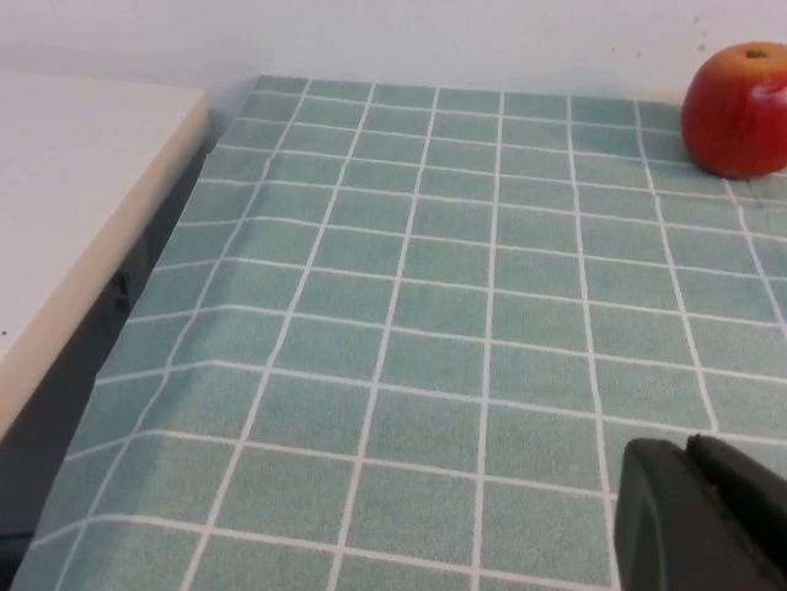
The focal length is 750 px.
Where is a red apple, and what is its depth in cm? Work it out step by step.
Position in the image: (740, 111)
Edge pixels: (734, 46), (734, 177)
Size in the image = 177 - 46 = 131 px
Physical size ≈ 8.6 cm
Depth = focal length × physical size / size in the image = 750 × 8.6 / 131 = 49.2 cm
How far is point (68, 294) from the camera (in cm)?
40.7
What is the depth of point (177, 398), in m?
0.339
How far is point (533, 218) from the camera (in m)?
0.469
